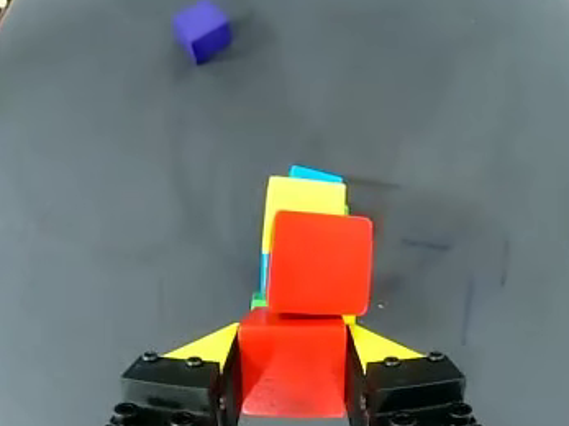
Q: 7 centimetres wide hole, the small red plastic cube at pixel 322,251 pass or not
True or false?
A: true
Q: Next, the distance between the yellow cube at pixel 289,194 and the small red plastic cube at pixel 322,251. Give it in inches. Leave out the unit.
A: 1.5
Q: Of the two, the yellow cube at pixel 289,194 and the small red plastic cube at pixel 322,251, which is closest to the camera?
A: small red plastic cube
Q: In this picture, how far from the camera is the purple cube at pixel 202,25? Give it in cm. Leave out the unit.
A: 20.0
